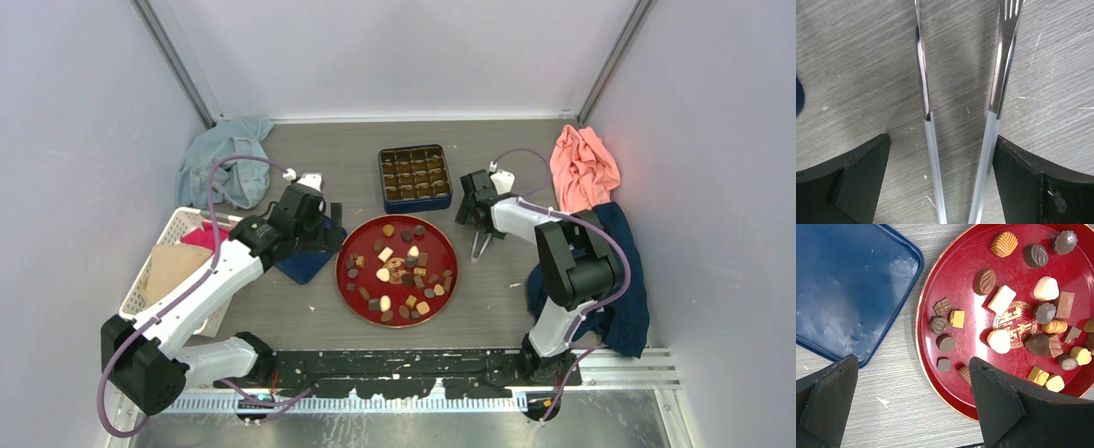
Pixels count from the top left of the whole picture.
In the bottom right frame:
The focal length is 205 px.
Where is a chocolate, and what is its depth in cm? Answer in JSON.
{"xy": [1002, 299], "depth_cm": 27.4}
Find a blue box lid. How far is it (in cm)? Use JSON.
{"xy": [824, 292], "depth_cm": 26.5}
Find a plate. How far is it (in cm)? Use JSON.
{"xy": [952, 254], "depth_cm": 27.1}
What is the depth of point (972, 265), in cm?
27.7
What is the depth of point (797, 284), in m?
0.260
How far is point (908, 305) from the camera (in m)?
0.282
